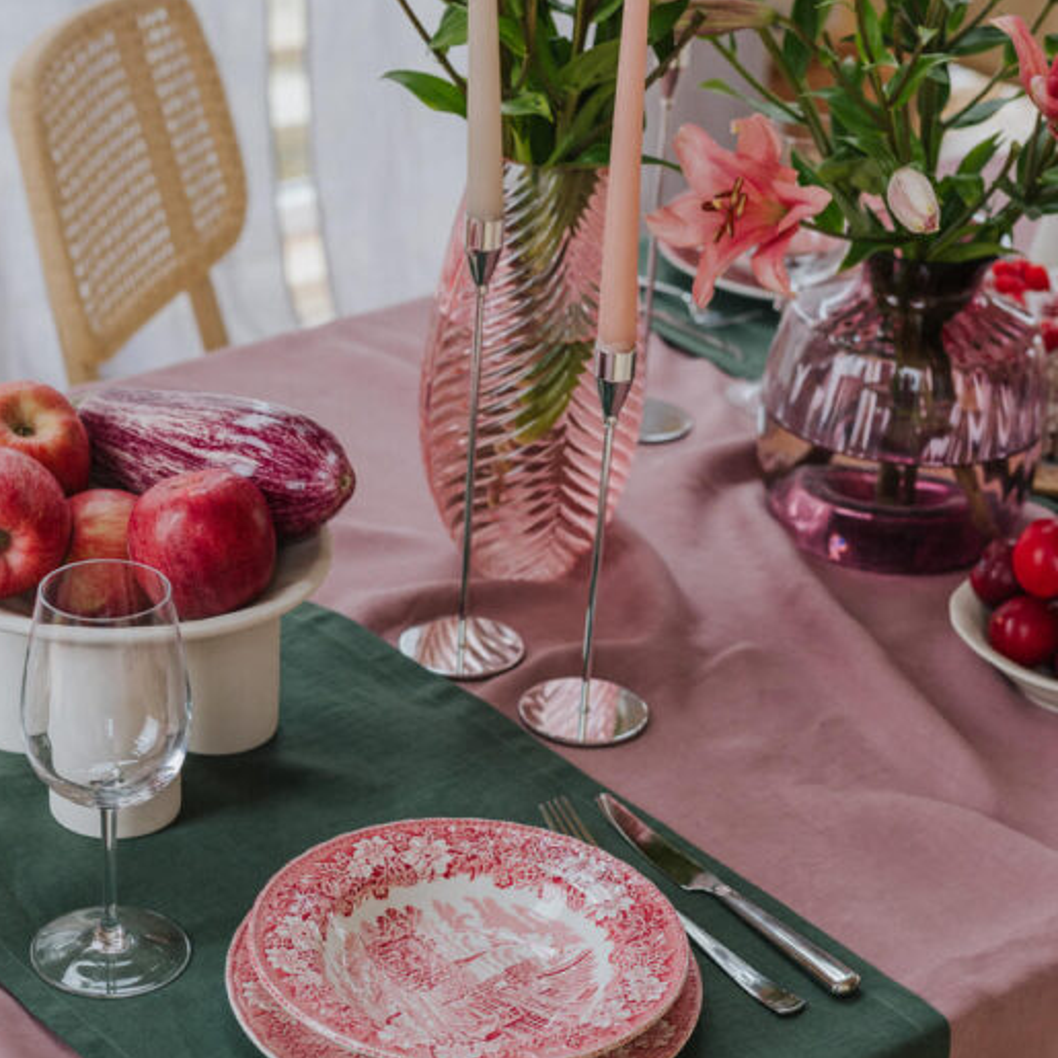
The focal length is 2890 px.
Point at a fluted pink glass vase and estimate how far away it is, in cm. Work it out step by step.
Position in the image: (524, 385)
Edges: (516, 578), (537, 171)
Span in pixels = sqrt((537 - 516)**2 + (578 - 171)**2) = 408 px
Real span ~ 26.1 cm
Distance from the camera = focal length * real span / span in pixels = 2890 * 26.1 / 408 = 184.9 cm
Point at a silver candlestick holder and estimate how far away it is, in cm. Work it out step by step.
Position in the image: (461, 629)
Edges: (461, 678), (485, 222)
Span in pixels = sqrt((485 - 461)**2 + (678 - 222)**2) = 457 px
Real span ~ 29.2 cm
Distance from the camera = focal length * real span / span in pixels = 2890 * 29.2 / 457 = 184.7 cm
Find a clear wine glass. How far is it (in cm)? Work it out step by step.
Position in the image: (105, 754)
Edges: (101, 561), (109, 993)
Span in pixels = sqrt((109 - 101)**2 + (993 - 561)**2) = 432 px
Real span ~ 21.8 cm
Distance from the camera = focal length * real span / span in pixels = 2890 * 21.8 / 432 = 145.8 cm
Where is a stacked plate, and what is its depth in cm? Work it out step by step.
Position in the image: (465, 974)
Edges: (231, 958), (699, 987)
Span in pixels = sqrt((699 - 231)**2 + (987 - 958)**2) = 469 px
Real span ~ 24.5 cm
Distance from the camera = focal length * real span / span in pixels = 2890 * 24.5 / 469 = 151.0 cm
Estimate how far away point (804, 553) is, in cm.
201.8
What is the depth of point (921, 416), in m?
1.915
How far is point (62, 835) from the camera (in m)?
1.632
